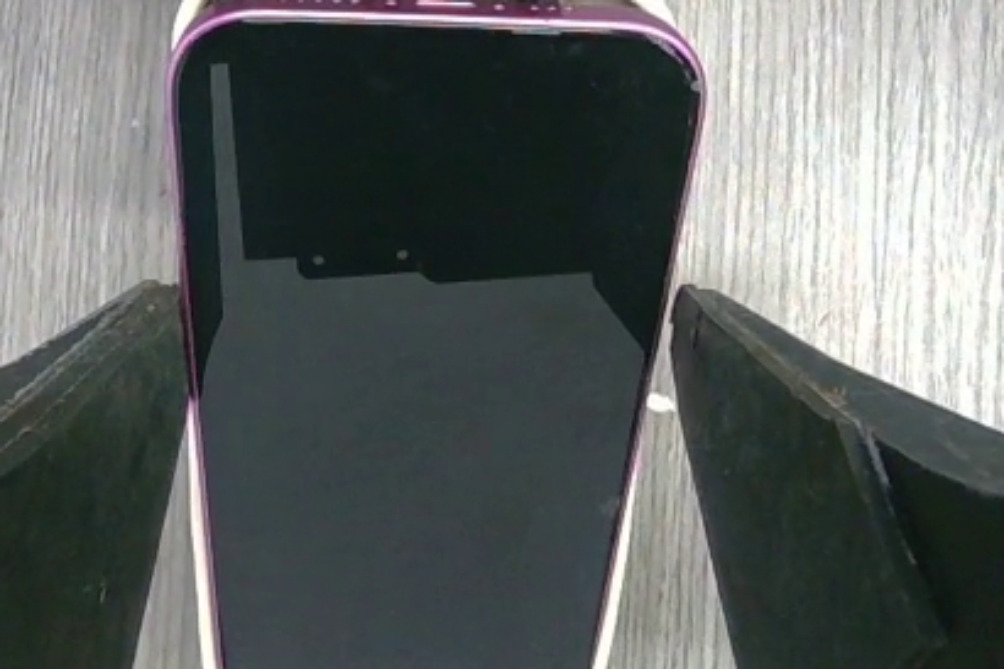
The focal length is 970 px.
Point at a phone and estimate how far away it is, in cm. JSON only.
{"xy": [434, 192], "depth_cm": 12.8}
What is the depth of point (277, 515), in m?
0.152
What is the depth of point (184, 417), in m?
0.143
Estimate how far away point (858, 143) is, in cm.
19.5
